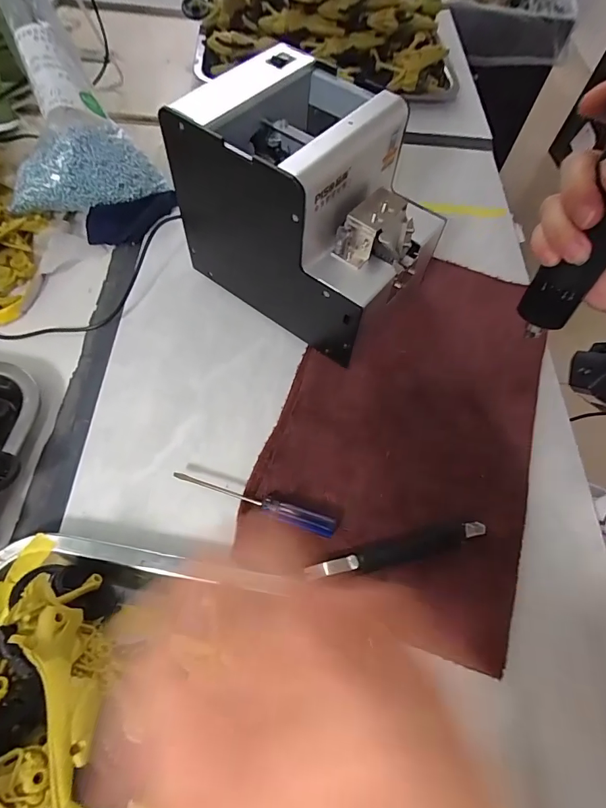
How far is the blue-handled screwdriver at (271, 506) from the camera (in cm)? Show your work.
Opposite edges: (173, 475), (336, 529)
Physical size across the line of sight ≈ 12.3 cm
Apparent size = √((336 − 173)² + (529 − 475)²) = 172 px
Focal length ≈ 410 px
Distance = focal length × physical size ÷ apparent size = 410 × 12.3 ÷ 172 = 29.3 cm
